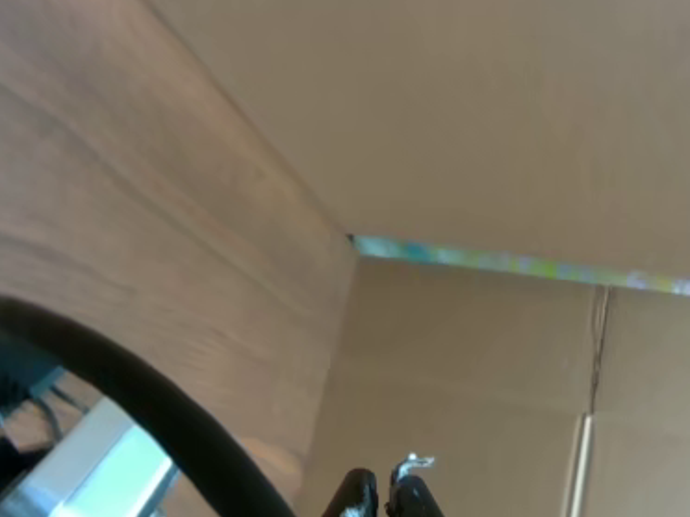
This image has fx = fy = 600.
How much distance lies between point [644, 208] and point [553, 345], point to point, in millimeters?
Approx. 306 millimetres.
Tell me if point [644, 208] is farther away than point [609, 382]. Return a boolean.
False
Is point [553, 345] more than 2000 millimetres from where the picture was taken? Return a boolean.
False
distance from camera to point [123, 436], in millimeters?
Approx. 141 millimetres.
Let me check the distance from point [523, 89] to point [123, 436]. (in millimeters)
Approx. 533 millimetres.
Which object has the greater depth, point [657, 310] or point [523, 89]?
Point [657, 310].
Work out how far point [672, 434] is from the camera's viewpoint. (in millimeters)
Approx. 831 millimetres.
